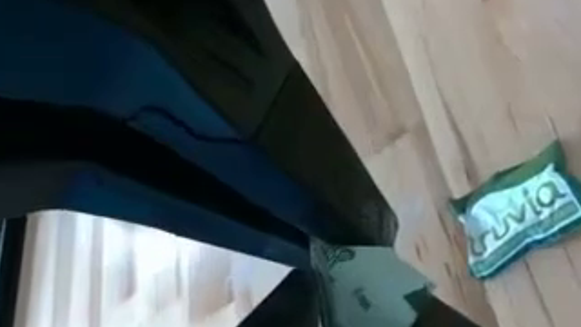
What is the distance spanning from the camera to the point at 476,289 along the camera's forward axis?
0.211 meters

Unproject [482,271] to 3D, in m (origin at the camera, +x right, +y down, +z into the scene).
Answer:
(0.069, 0.039, 0.209)

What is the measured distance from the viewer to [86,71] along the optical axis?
8.7cm

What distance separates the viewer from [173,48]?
86 mm

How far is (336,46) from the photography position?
32.7 cm

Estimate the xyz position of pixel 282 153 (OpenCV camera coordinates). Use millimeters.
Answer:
(-1, -1, 96)

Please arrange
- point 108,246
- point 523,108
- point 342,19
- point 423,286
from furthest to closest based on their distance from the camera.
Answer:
point 108,246, point 342,19, point 523,108, point 423,286

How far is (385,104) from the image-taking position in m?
0.282

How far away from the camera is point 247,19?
10.3cm

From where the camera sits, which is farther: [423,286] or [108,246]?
[108,246]

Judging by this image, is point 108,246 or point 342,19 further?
point 108,246

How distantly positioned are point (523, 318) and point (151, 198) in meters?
0.143

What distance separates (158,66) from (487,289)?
162mm

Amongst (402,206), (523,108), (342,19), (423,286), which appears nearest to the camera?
(423,286)

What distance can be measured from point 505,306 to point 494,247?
0.021 metres

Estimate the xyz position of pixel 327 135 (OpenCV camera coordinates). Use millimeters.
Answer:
(7, -5, 108)

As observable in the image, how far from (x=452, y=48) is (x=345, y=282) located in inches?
7.70

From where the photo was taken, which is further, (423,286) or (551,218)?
(551,218)

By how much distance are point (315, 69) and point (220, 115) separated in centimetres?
24.8

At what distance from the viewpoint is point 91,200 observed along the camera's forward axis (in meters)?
0.111

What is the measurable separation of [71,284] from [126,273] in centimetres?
7.7

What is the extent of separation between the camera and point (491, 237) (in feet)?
0.691

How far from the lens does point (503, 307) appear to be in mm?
201
